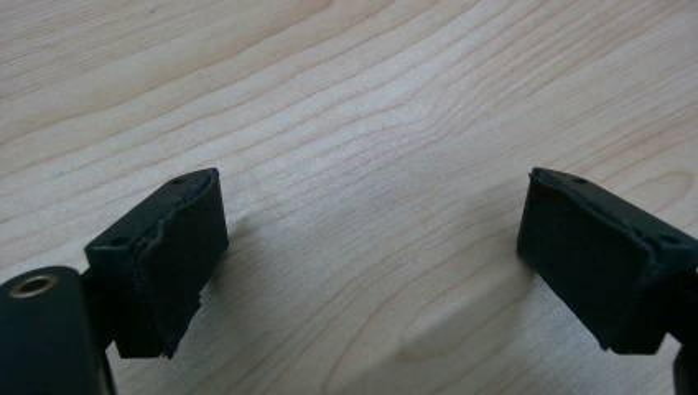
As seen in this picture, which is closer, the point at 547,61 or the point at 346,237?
the point at 346,237

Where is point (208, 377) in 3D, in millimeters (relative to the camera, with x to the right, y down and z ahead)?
(-34, 44, 86)

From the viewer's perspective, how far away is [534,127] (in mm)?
116

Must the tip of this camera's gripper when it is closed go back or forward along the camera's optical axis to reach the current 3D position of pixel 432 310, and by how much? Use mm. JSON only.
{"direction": "back", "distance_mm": 20}

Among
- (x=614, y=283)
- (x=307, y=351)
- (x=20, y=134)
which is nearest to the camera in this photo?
(x=614, y=283)

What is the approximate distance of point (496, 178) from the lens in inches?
4.27

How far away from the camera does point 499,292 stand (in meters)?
0.095

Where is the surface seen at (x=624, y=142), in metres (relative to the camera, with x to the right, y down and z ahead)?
(0.090, -0.018, 0.114)

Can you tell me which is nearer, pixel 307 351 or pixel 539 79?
pixel 307 351

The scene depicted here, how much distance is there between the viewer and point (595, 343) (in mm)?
90

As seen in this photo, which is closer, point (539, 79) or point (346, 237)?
point (346, 237)

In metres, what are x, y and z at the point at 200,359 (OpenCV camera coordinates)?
(-0.036, 0.040, 0.088)

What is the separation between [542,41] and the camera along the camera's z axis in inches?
5.14

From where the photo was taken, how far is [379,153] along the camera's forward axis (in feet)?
0.363

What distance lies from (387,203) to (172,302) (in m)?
0.061

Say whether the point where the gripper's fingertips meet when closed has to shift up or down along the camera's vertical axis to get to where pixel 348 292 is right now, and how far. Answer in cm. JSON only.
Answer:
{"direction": "down", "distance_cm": 1.9}

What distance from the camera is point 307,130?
0.371ft

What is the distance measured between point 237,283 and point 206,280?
15 millimetres

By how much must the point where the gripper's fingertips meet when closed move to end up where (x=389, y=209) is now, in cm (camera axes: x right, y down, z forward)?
(0.1, -0.3, -0.9)

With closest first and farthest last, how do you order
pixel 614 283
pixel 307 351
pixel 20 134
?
pixel 614 283, pixel 307 351, pixel 20 134

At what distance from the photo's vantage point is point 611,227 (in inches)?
2.52

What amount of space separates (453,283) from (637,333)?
0.040m

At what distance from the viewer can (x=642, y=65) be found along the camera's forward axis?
5.00 inches

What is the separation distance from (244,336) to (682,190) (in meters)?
0.135

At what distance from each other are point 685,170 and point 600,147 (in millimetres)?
26

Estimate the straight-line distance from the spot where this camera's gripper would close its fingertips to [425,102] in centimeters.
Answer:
4.1
